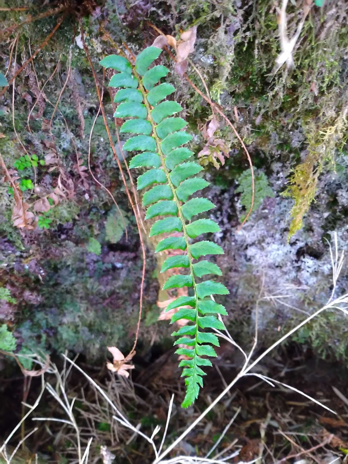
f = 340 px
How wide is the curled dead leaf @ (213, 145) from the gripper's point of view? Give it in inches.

0.7

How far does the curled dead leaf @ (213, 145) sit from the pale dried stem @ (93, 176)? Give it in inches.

4.1

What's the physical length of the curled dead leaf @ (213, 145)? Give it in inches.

1.3

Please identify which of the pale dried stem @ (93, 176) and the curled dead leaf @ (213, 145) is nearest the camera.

curled dead leaf

